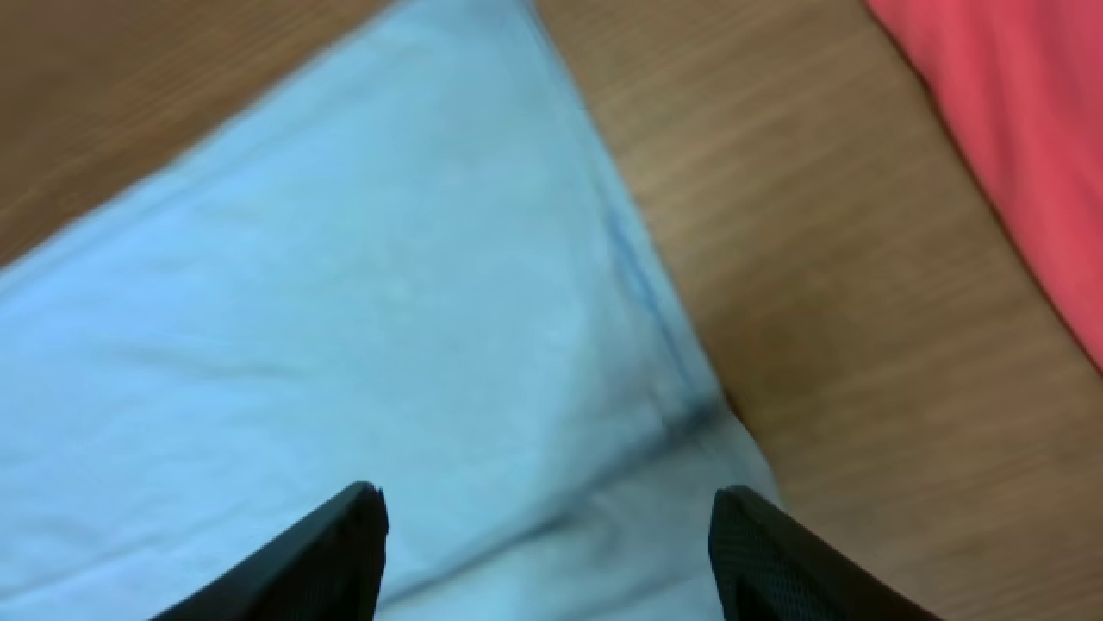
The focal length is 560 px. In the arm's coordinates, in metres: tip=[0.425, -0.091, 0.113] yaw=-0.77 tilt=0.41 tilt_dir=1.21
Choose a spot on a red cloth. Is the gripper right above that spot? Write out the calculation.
Red cloth: pixel (1005, 54)
Where the gripper would land: (602, 384)
Gap right in the image ≈ 0.127 m
Gap up in the image ≈ 0.110 m
Image right, in the arm's axes = (cos(yaw), sin(yaw)) = (cos(-0.77), sin(-0.77)) = (0.718, -0.696)
Image up, in the arm's axes = (-sin(yaw), cos(yaw)) = (0.696, 0.718)
Move = gap right * image right + gap up * image up = 0.127 * (0.718, -0.696) + 0.110 * (0.696, 0.718) = (0.168, -0.009) m
Goal = tip + move = (0.425, -0.091) + (0.168, -0.009) = (0.593, -0.100) m
Length of the move = sqrt(0.168^2 + (-0.009)^2) = 0.168 m
Lined up (within 0.02 m)? 0.168 >= 0.02, so no
